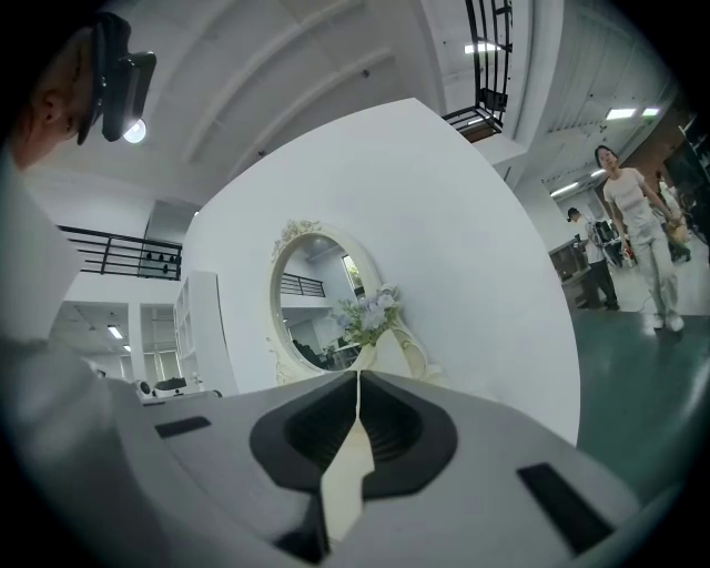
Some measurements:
[request] Estimate the distance between the camera and the spot at (x=283, y=231). Answer in inches.
[reply] 27.5 inches
[request] Which is more close to camera, the spot at (x=321, y=315) or the spot at (x=448, y=363)?
[reply] the spot at (x=448, y=363)
[request] Please determine how far apart the spot at (x=321, y=300) and the spot at (x=321, y=315) are. Answer in inches.
[reply] 2.5 inches
[request] How far is the spot at (x=283, y=231) from the spot at (x=448, y=363), in inches?
[reply] 32.1 inches
[request] How far does the spot at (x=321, y=300) lie from the point of view of this shot, in inches?
[reply] 26.1 inches
[request] Which is nearest the camera out of the spot at (x=290, y=233) and the spot at (x=466, y=303)?
[reply] the spot at (x=466, y=303)
